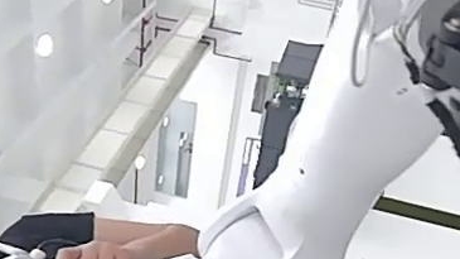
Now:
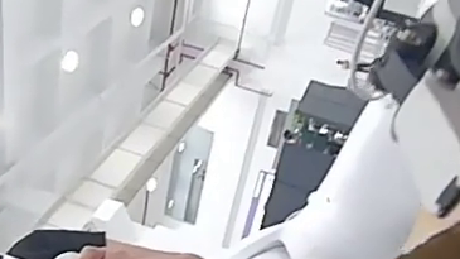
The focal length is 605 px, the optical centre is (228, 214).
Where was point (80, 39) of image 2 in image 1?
[52, 22]
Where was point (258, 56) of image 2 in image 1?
[234, 21]
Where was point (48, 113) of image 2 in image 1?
[28, 100]
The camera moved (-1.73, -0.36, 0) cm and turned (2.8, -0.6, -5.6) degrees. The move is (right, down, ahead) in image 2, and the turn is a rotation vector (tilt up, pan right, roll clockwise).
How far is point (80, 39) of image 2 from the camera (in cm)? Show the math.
In image 1: (52, 22)
Lens distortion: small
With the camera's turn undone = (52, 22) rotated by (-2.8, 0.6, 5.6) degrees = (79, 39)
Shift in x = 79 - 80 = -1 px, too small to triangulate
Estimated depth ~ 544.3 cm
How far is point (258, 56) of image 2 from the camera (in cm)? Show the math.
In image 1: (234, 21)
Lens distortion: small
With the camera's turn undone = (234, 21) rotated by (-2.8, 0.6, 5.6) degrees = (257, 55)
Shift in x = 257 - 258 = -1 px, too small to triangulate
Estimated depth ~ 629.2 cm
